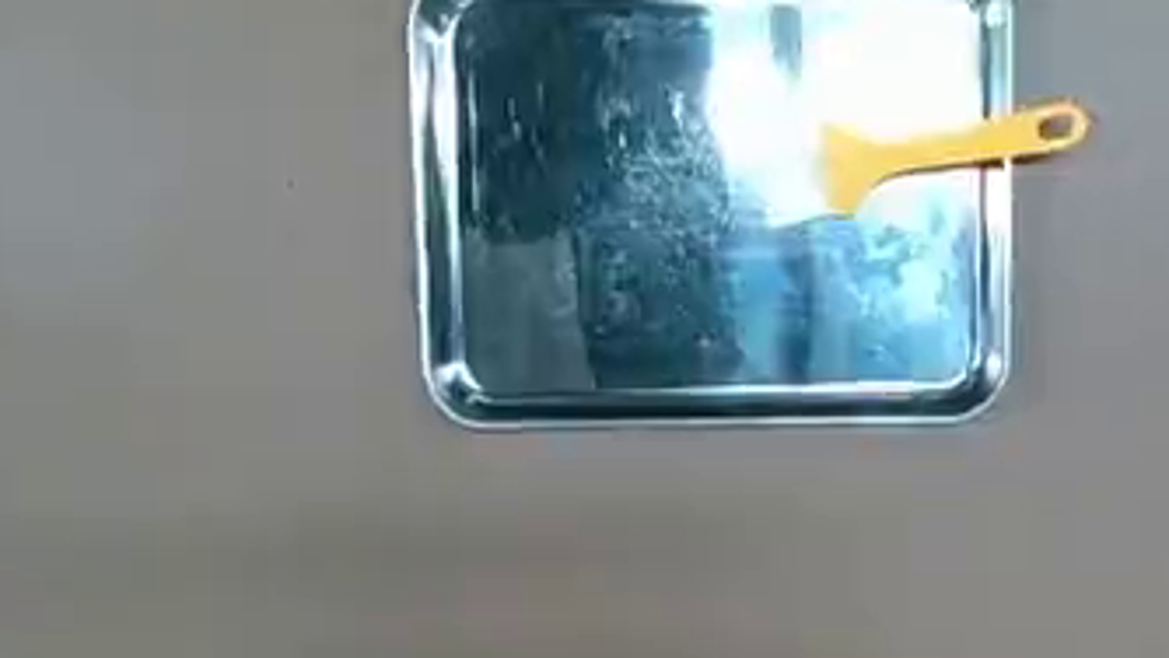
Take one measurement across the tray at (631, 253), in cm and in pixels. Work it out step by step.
Actual size ≈ 26.6 cm
Opposite edges: (419, 194), (1007, 186)
Size in pixels = √((1007 - 419)² + (194 - 186)²) = 588 px
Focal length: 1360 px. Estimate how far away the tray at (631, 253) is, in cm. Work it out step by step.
Depth = focal length · actual size / size in pixels = 1360 · 26.6 / 588 = 61.5 cm
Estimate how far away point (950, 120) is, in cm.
60.9
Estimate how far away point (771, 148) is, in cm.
61.4
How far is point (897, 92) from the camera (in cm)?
60.9
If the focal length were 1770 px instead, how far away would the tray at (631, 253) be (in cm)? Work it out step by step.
Depth = focal length · actual size / size in pixels = 1770 · 26.6 / 588 = 80.1 cm
